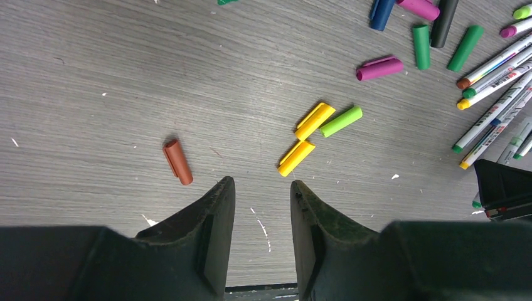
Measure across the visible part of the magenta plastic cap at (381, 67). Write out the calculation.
Actual size ≈ 4.3 cm
Opposite edges: (355, 74), (402, 62)
Size in the image = √((402 − 355)² + (74 − 62)²) = 49 px
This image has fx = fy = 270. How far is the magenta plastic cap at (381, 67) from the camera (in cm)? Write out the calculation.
Depth = focal length × actual size ÷ size in the image = 270 × 4.3 ÷ 49 = 23.7 cm
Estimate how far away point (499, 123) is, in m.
0.33
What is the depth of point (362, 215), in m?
0.35
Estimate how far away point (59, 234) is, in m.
0.03
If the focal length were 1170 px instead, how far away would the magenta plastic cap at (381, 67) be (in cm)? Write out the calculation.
Depth = focal length × actual size ÷ size in the image = 1170 × 4.3 ÷ 49 = 102.7 cm
